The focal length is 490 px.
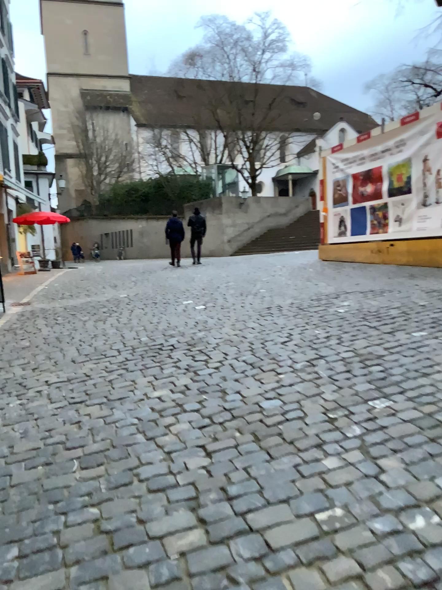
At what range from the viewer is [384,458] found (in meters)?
2.42

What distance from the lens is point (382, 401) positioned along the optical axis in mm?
3100

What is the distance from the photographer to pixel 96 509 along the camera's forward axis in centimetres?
223

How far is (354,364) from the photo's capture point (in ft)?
12.5

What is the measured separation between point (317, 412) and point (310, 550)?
125cm

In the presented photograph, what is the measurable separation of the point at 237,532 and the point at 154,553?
34cm

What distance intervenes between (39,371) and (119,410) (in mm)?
1483

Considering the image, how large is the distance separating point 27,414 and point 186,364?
1.35 meters

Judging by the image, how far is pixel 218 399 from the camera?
341 centimetres

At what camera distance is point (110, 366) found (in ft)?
14.5

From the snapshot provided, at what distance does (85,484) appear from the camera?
2461 mm

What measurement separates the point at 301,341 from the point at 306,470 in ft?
7.25

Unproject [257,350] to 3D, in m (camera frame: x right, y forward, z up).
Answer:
(0.34, 4.41, -0.56)

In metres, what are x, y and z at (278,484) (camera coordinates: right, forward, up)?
(0.28, 2.29, -0.92)

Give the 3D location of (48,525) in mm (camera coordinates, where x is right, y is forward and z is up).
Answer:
(-754, 2141, -1040)

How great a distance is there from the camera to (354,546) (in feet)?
5.99

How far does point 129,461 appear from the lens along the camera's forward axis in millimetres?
2660

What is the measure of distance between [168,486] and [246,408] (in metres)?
0.96
